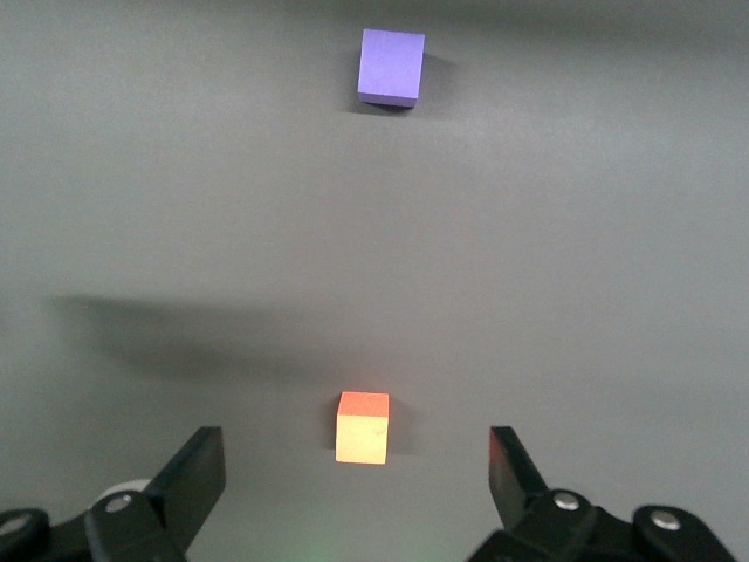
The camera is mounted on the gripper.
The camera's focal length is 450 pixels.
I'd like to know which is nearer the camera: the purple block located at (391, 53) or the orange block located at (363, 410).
the purple block
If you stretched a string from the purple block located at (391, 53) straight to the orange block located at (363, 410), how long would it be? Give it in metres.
0.395 m
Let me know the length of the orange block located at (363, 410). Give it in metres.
0.083 m
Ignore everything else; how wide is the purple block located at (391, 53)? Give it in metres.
0.060 m
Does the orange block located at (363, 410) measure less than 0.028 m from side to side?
no
